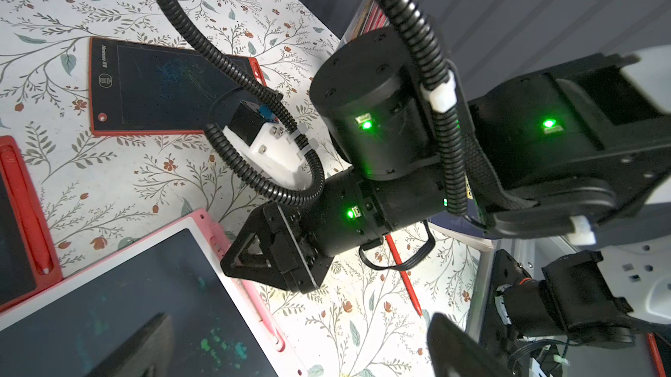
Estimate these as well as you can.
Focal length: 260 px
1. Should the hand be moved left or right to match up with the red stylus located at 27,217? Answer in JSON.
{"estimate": "left"}
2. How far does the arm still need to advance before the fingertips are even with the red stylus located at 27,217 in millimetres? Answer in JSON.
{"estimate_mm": 119}
